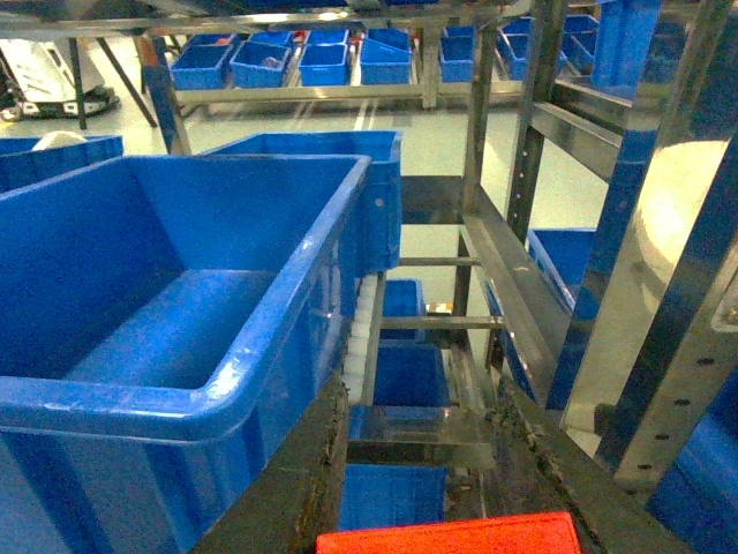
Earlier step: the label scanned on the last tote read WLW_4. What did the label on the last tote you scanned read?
The label on the last tote read WLW_4.

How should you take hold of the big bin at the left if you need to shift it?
Grip it firmly by its thick rim and move it slowly so it doesn't knock the frame.

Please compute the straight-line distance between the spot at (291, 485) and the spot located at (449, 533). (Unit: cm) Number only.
2.4

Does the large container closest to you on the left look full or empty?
It looks empty

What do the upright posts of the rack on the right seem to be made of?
Shiny metal

